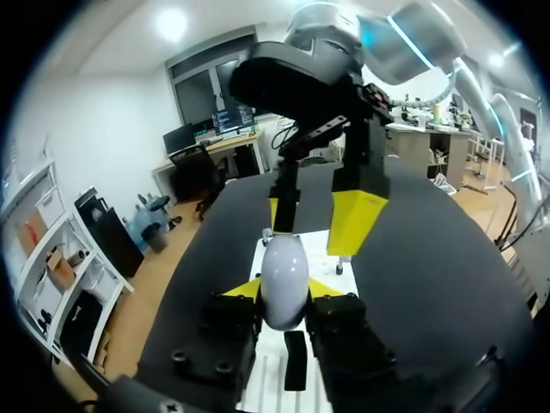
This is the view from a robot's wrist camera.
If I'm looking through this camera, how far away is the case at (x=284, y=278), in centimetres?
approx. 7.3 centimetres
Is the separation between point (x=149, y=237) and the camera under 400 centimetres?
yes
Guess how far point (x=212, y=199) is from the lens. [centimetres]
approx. 225.6 centimetres
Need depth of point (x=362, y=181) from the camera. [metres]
approx. 0.080 metres
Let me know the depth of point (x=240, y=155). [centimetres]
approx. 221.6 centimetres
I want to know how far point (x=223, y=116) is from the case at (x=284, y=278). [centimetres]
approx. 258.1 centimetres
